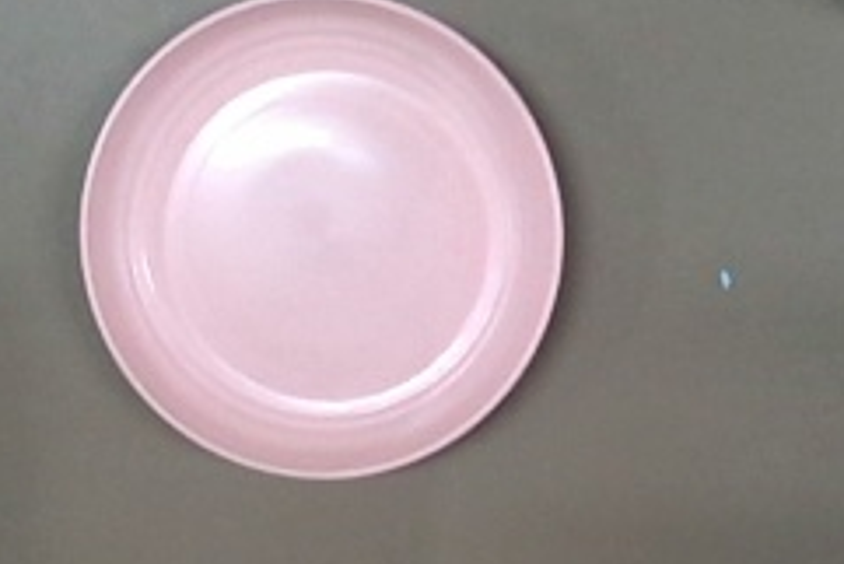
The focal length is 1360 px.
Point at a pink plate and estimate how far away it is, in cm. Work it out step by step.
Location: (320, 197)
Endpoints: (82, 232), (562, 232)
Size in the image = 562 - 82 = 480 px
True size ~ 20.1 cm
Distance from the camera = focal length * true size / size in the image = 1360 * 20.1 / 480 = 57.0 cm
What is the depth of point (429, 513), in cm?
60.1
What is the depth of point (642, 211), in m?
0.565
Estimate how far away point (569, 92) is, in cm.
55.7
